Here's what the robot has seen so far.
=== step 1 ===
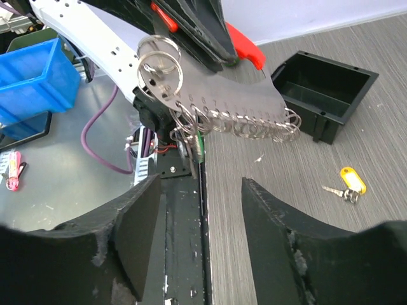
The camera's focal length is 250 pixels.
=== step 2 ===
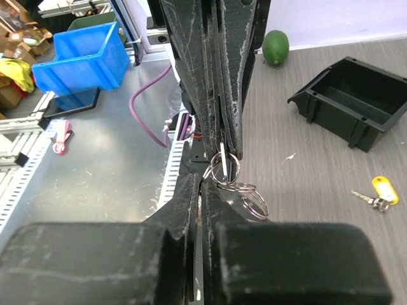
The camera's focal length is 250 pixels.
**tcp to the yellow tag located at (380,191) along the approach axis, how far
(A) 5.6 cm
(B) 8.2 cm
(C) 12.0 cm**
(C) 12.0 cm

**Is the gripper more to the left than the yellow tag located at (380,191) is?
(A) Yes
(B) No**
(A) Yes

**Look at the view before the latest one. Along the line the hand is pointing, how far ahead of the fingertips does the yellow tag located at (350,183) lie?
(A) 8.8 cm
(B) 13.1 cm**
(B) 13.1 cm

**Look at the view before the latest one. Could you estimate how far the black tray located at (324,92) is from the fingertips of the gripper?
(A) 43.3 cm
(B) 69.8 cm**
(A) 43.3 cm

